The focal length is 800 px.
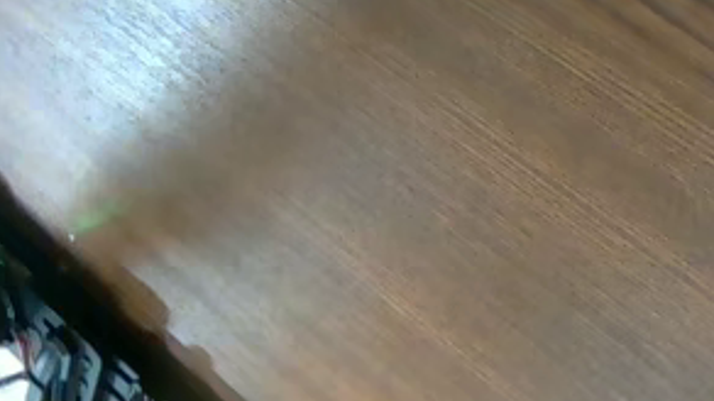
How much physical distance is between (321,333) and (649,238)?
7.26 inches

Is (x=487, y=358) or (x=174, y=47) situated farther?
(x=174, y=47)

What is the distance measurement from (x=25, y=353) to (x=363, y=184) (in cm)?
29.5

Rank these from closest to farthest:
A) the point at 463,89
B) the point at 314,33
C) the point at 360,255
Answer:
1. the point at 463,89
2. the point at 314,33
3. the point at 360,255

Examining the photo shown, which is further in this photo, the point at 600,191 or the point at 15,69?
the point at 15,69

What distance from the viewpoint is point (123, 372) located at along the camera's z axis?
1.651ft

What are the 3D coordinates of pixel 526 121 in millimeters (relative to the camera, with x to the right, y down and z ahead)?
(68, -32, 311)

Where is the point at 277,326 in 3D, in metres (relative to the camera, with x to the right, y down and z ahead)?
(-0.042, 0.067, 0.436)

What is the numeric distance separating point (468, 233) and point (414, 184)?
0.105ft

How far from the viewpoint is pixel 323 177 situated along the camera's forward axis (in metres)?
0.381

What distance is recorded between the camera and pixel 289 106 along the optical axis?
0.379 meters

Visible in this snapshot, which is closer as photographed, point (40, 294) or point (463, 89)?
point (463, 89)

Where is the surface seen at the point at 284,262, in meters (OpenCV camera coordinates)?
(-0.036, 0.032, 0.416)

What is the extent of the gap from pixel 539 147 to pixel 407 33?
2.88 inches

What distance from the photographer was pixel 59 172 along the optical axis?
19.83 inches

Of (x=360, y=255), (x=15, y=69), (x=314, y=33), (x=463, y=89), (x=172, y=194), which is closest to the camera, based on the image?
(x=463, y=89)

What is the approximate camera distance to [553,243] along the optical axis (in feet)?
1.056

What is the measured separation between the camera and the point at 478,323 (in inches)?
14.10

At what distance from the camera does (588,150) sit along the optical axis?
0.300m

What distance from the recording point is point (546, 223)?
1.053 ft

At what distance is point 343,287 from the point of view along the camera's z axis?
0.398 metres

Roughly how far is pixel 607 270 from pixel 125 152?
0.279 meters

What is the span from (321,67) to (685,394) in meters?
0.207
